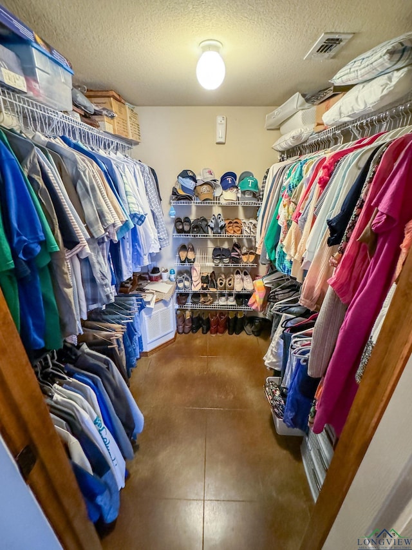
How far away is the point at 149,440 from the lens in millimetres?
1478

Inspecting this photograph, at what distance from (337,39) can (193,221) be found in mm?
1589

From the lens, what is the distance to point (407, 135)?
0.74 m

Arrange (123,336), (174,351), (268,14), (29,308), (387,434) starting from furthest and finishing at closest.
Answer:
(174,351) > (123,336) > (268,14) > (29,308) > (387,434)

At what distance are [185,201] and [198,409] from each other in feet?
5.96

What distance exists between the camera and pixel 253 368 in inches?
81.6

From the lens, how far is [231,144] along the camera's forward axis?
2242 millimetres

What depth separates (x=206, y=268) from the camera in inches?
104

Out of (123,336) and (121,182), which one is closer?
(121,182)

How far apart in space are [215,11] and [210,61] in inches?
9.4

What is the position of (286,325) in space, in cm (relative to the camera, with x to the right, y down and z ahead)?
(49, 31, 137)

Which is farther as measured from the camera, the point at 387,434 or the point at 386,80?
the point at 386,80

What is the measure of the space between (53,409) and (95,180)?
40.7 inches

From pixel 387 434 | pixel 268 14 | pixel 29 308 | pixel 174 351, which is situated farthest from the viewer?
pixel 174 351

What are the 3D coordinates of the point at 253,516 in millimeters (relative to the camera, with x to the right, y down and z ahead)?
(244, 1227, 1146)

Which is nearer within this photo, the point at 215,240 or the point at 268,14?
the point at 268,14

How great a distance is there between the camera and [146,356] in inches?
86.7

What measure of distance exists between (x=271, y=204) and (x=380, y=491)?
1.64 m

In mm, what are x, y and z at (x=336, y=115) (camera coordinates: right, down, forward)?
(690, -845, 1190)

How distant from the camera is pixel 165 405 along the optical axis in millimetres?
1709

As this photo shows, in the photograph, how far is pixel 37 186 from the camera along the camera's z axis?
833mm

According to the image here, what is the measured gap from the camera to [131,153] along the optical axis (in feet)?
7.52

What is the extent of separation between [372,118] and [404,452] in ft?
4.42
